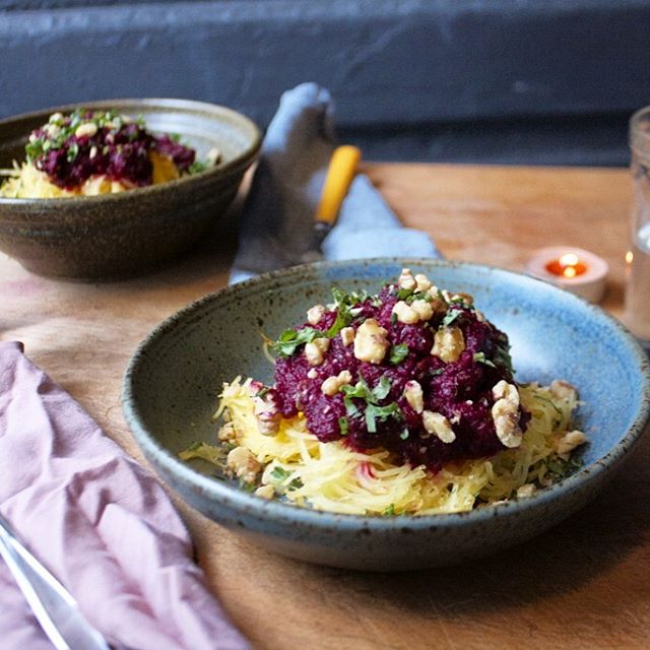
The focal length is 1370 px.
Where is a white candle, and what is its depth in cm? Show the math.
Location: (571, 270)
Opposite edges: (531, 257), (605, 281)
Size in pixels = √((605 - 531)² + (281 - 257)²) = 78 px
Physical size ≈ 4.1 cm
Distance from the camera = focal length · physical size / size in pixels = 1370 · 4.1 / 78 = 72.0 cm
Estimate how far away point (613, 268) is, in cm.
74.9
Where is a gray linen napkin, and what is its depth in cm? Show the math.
Location: (302, 195)
Opposite edges: (267, 130), (356, 258)
Size in pixels = √((356 - 267)² + (258 - 130)²) = 156 px
Physical size ≈ 9.3 cm
Distance from the camera = focal length · physical size / size in pixels = 1370 · 9.3 / 156 = 81.7 cm
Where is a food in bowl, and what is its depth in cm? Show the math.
Location: (394, 409)
Opposite edges: (217, 412), (574, 409)
Size in pixels = √((574 - 217)² + (412 - 409)²) = 357 px
Physical size ≈ 13.9 cm
Distance from the camera = focal length · physical size / size in pixels = 1370 · 13.9 / 357 = 53.3 cm
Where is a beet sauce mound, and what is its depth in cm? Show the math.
Location: (419, 366)
Opposite edges: (275, 384), (511, 382)
Size in pixels = √((511 - 275)² + (384 - 382)²) = 236 px
Physical size ≈ 9.1 cm
Distance from the camera = focal length · physical size / size in pixels = 1370 · 9.1 / 236 = 52.8 cm
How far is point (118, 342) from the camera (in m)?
0.68
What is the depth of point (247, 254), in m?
0.77
